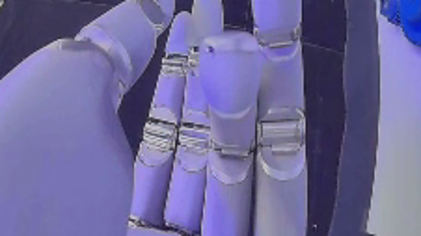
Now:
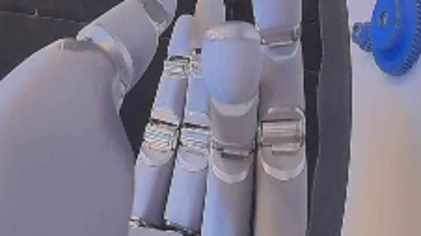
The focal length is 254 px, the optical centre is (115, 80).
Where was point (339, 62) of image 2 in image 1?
[367, 35]
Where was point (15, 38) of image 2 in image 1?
[31, 21]
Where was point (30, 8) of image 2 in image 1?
out of view
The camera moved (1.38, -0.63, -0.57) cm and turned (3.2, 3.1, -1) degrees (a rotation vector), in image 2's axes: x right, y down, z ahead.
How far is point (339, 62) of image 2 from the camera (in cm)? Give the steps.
Same point in image 1: (367, 35)
Lens distortion: too large to triangulate
Depth ≈ 21.3 cm
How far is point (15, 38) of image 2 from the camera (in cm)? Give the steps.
Same point in image 1: (31, 21)
Lens distortion: too large to triangulate
Depth ≈ 101.9 cm
